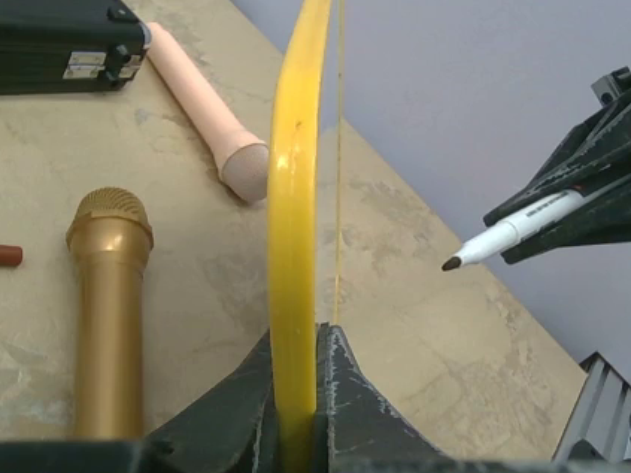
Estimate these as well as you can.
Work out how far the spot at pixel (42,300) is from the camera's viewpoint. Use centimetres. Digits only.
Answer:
33.0
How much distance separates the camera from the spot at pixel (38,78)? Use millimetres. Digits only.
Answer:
438
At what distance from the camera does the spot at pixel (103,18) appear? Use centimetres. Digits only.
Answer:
46.4
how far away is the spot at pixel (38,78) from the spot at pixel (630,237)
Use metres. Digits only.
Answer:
0.409
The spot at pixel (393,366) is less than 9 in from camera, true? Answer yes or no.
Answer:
no
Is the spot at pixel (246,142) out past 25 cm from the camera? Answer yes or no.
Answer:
yes
